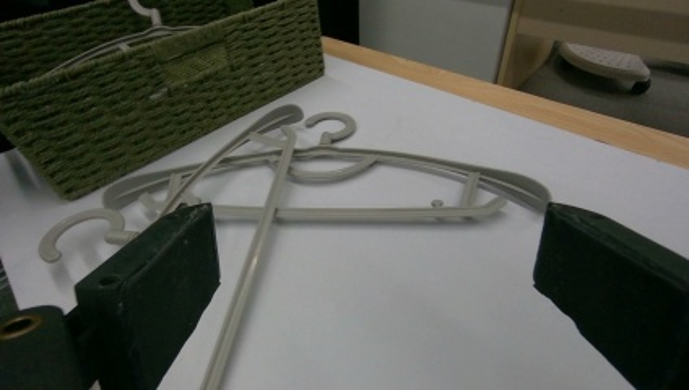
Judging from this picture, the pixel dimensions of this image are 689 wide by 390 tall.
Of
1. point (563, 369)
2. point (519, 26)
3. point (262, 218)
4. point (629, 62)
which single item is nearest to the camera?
point (563, 369)

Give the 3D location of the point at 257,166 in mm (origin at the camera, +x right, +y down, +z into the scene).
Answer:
(-96, -31, 392)

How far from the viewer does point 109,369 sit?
6.1 centimetres

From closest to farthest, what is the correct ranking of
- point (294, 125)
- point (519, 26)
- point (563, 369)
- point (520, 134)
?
point (563, 369)
point (520, 134)
point (294, 125)
point (519, 26)

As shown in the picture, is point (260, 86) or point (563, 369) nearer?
point (563, 369)

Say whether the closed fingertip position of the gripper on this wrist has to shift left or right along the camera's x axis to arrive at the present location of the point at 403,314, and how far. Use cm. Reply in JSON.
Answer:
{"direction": "right", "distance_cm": 3.4}

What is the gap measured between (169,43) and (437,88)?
0.36 metres

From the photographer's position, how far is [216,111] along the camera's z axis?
44.3 centimetres

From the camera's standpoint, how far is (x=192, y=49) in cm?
39.7

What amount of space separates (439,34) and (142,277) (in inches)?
65.36

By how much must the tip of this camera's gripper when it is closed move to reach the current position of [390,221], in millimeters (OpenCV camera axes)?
(34, 18, 207)

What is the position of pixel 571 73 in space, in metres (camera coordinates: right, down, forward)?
(1.097, -0.584, 1.691)

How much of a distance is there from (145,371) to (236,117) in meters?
0.44

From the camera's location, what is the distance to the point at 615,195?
1.048 feet

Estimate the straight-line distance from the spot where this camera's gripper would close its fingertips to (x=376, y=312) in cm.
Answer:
16.5

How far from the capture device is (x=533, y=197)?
0.31 metres

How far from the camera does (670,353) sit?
6.2 centimetres

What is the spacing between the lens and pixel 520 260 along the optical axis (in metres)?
0.28

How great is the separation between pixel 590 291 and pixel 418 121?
37.4 centimetres

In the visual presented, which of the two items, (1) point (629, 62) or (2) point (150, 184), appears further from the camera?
(1) point (629, 62)

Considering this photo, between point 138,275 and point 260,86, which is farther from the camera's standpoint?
point 260,86

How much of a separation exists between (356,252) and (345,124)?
0.20m

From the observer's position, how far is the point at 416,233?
307mm

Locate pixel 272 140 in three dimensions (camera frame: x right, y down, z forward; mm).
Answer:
(-78, -59, 385)

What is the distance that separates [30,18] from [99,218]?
34.8 cm

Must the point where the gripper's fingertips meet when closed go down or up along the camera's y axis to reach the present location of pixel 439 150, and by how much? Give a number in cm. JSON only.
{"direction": "up", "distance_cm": 5.6}

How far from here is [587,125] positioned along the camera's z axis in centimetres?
42.9
